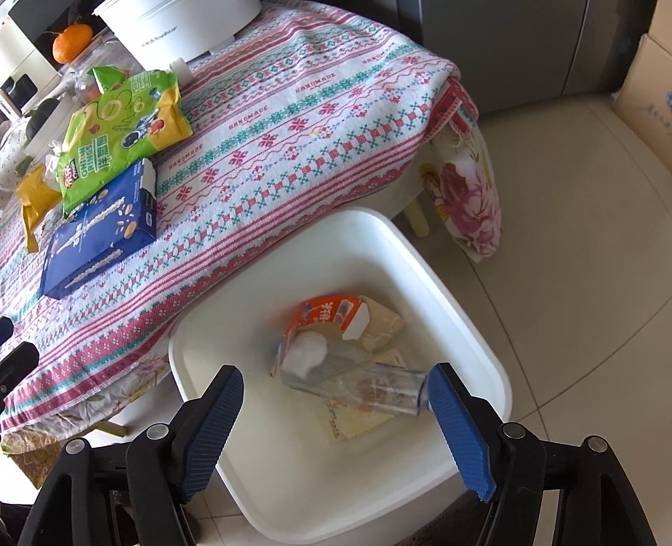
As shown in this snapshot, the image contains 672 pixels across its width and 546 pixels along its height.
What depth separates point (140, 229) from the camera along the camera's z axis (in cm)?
19.3

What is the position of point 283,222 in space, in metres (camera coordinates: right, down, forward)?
(-0.035, -0.038, 0.192)

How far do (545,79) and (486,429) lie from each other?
731 millimetres

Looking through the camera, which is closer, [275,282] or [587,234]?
[275,282]

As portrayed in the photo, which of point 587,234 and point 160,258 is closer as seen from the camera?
point 160,258

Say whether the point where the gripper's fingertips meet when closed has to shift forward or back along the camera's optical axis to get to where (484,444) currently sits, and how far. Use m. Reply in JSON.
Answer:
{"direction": "back", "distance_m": 0.065}

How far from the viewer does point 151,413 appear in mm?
472

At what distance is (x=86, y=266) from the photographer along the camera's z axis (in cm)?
19.4

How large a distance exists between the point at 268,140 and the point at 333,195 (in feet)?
0.24

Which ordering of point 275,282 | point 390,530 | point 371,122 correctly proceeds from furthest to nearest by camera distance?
point 390,530 > point 275,282 > point 371,122

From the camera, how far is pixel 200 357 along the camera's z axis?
9.72 inches

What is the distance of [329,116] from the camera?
0.655 ft

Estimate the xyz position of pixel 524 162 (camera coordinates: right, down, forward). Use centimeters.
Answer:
(37.4, -23.3, 47.0)

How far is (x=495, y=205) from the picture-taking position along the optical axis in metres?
0.31

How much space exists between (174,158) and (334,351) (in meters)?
0.29

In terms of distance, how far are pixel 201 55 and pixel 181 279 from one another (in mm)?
338

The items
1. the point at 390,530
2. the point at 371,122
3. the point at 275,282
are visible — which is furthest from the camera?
the point at 390,530

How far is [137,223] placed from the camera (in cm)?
19.1

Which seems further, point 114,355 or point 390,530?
point 390,530

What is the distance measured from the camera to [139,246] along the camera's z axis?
0.20 meters

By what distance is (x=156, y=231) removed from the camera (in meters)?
0.21

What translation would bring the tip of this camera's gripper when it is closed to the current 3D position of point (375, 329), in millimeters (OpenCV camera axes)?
(49, 26, 237)

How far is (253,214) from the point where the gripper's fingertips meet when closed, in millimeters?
114

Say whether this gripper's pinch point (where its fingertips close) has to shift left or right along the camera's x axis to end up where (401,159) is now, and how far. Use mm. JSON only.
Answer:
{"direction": "right", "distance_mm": 44}

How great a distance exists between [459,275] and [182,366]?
39.0cm

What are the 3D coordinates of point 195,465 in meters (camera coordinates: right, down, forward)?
(-0.038, 0.051, 0.063)

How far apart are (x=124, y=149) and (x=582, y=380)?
675mm
